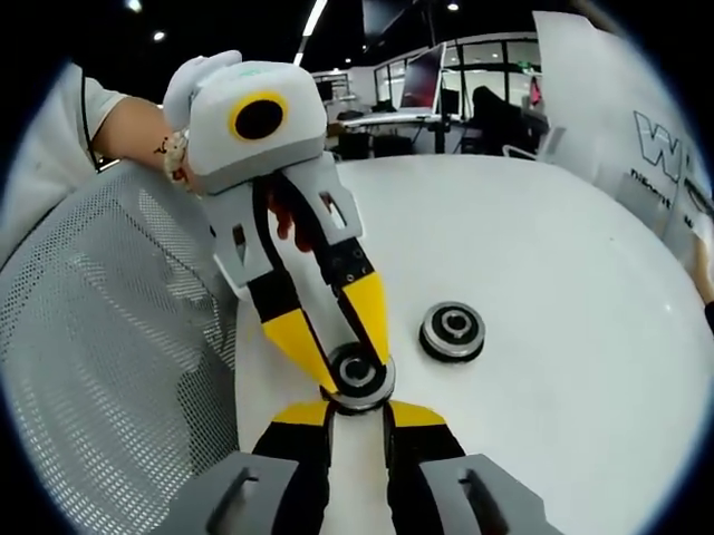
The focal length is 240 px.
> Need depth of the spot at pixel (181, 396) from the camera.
Around 114 mm.
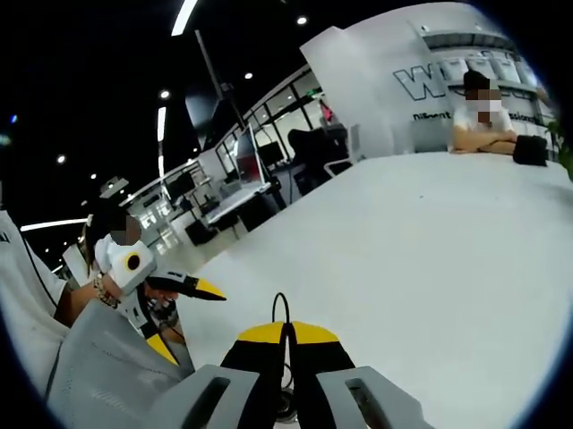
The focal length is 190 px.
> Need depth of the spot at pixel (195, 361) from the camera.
Around 215 mm.
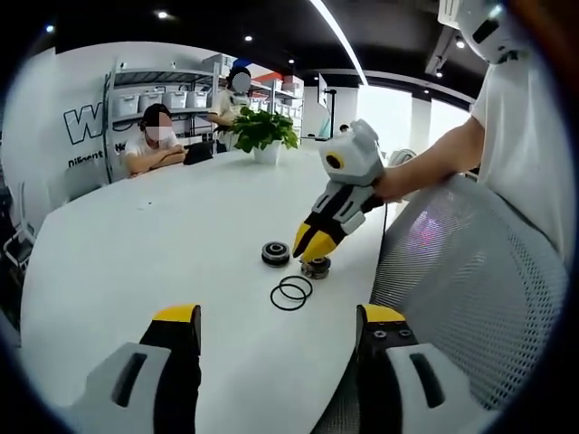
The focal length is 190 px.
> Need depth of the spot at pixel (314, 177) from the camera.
Around 757 mm.
